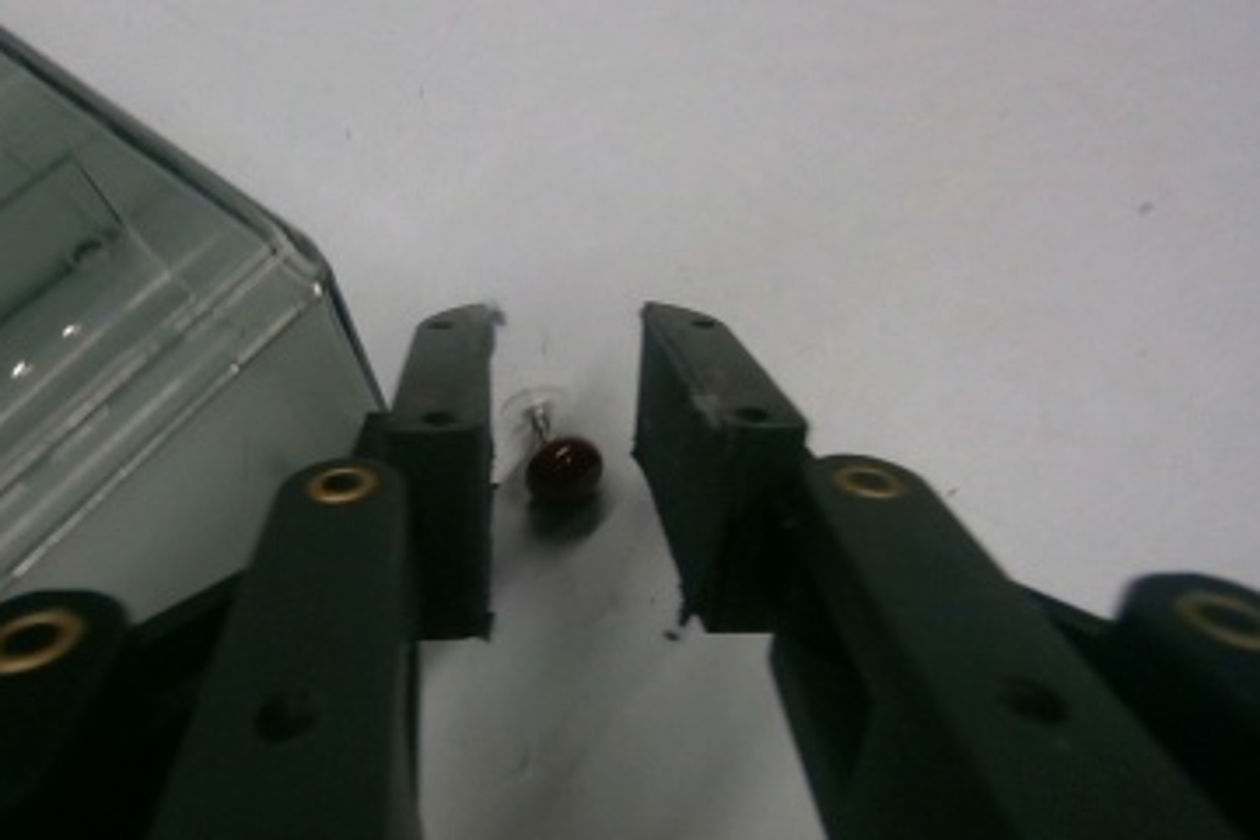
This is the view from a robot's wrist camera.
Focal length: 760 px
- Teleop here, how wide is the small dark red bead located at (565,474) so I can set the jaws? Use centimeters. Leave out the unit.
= 1.1
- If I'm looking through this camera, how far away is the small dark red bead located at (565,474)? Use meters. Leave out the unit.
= 0.109
